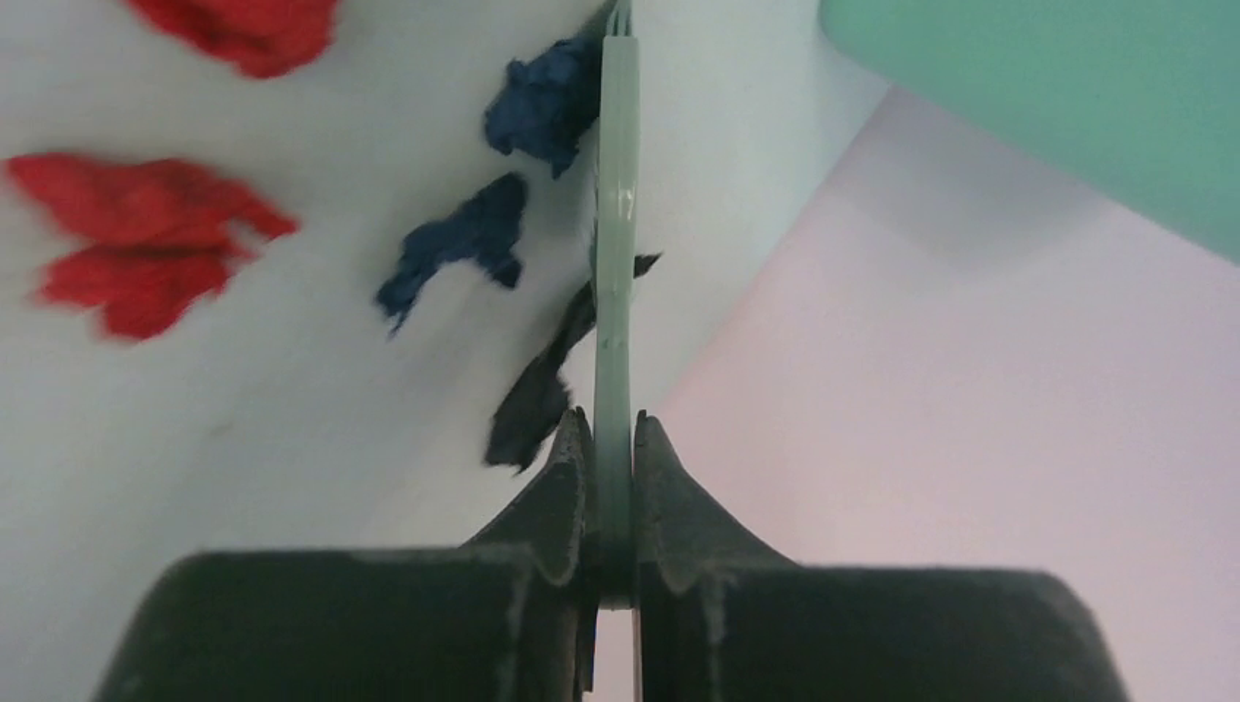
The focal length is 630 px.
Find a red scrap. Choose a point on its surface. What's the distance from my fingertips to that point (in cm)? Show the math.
Where the fingertips would meet: pixel (618, 423), depth ≈ 14.9 cm
Red scrap: pixel (152, 211), depth ≈ 12.9 cm
Forward = object depth − fingertip depth = 12.9 − 14.9 = -2.0 cm
Right of the fingertips ≈ -9.6 cm
Down from the fingertips ≈ -4.6 cm
Straight-line distance = √(forward² + right² + down²) = √((-2.0)² + (-9.6)² + (-4.6)²) = 10.8 cm
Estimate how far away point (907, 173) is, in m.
0.516
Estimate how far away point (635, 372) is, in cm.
45.4
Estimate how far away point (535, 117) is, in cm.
21.7
